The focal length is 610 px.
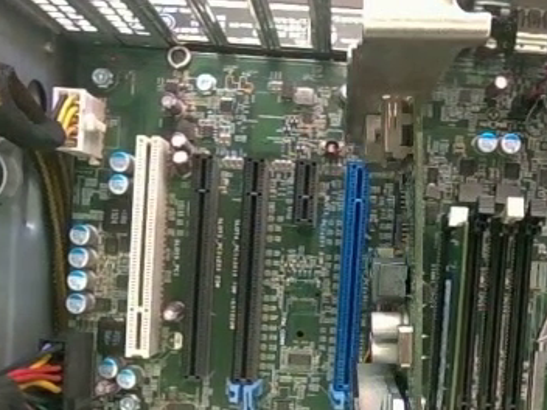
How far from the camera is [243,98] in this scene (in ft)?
0.84

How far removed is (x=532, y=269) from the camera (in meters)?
0.24

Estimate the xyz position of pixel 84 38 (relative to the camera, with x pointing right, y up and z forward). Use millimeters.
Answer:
(-73, 64, 258)

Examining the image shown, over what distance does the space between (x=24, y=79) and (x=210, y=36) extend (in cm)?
6.9

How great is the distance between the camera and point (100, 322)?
25.2 centimetres

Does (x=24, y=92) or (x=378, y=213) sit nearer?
(x=24, y=92)

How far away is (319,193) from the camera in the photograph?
0.25 metres

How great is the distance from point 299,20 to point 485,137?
0.08 meters

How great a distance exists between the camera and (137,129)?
10.25 inches

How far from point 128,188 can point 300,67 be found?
0.08 metres

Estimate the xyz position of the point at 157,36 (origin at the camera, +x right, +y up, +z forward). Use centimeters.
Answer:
(-4.4, 6.4, 25.1)

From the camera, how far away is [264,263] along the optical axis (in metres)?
0.25

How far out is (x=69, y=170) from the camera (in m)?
0.26

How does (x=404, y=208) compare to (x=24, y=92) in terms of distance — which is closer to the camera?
(x=24, y=92)

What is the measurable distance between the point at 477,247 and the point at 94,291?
0.512 feet

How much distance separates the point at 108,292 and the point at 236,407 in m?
0.07

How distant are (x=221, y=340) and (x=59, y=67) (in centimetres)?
12.6

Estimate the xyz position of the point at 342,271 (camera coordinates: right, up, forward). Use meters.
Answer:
(0.028, -0.027, 0.246)

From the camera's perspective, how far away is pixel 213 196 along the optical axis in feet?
0.83

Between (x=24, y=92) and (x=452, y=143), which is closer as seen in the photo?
(x=24, y=92)

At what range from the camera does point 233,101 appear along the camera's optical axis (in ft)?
0.84
